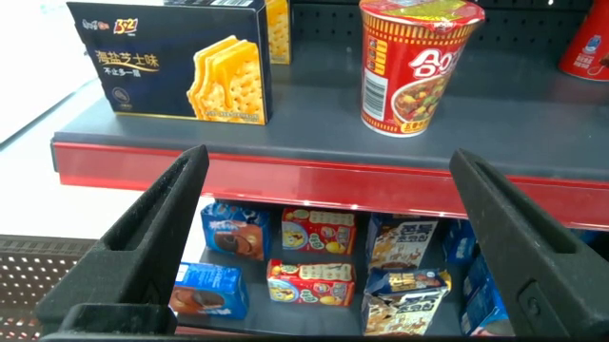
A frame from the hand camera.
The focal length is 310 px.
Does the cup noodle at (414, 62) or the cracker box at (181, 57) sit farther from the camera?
cracker box
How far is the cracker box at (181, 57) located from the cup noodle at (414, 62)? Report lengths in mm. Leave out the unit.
154
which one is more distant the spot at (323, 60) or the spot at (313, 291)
spot at (313, 291)
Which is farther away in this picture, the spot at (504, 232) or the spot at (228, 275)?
spot at (228, 275)
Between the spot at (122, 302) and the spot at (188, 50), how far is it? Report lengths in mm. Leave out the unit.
188
